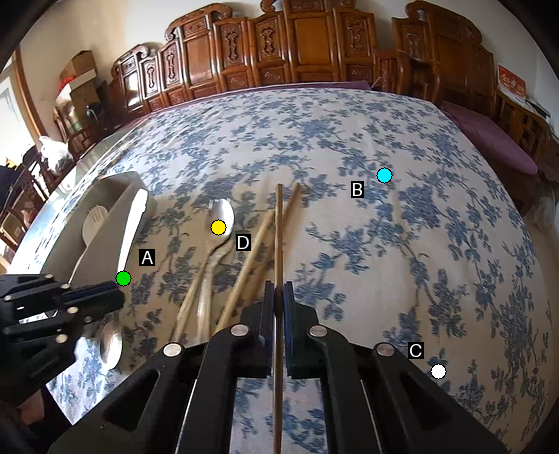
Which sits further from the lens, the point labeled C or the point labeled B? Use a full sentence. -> Of the point labeled B and the point labeled C, the more distant from the viewpoint is the point labeled B.
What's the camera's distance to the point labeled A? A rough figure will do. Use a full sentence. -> In camera coordinates, the point labeled A has a depth of 19 centimeters.
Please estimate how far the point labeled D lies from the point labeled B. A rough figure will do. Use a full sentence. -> Measured point to point, the point labeled D and the point labeled B are 19 centimeters apart.
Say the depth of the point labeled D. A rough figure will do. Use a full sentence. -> The point labeled D sits 20 centimeters from the camera.
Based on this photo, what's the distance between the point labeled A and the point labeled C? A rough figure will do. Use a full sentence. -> distance from the point labeled A to the point labeled C is roughly 30 centimeters
